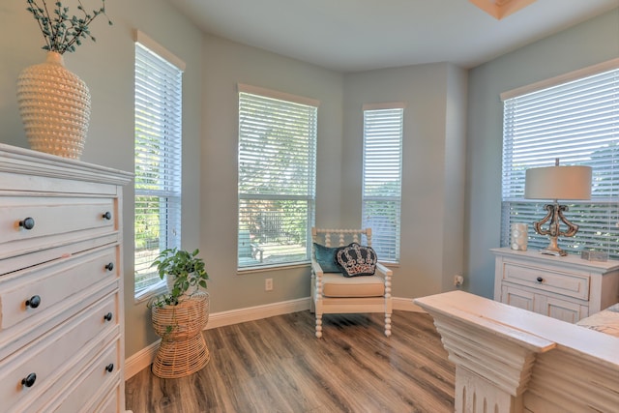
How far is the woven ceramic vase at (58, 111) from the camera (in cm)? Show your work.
Endpoints: (52, 51), (53, 155)
Physical size ≈ 37.1 cm
Apparent size = sqrt((53 - 52)^2 + (155 - 51)^2) = 104 px
Focal length ≈ 290 px
Depth = focal length * physical size / apparent size = 290 * 37.1 / 104 = 103.5 cm
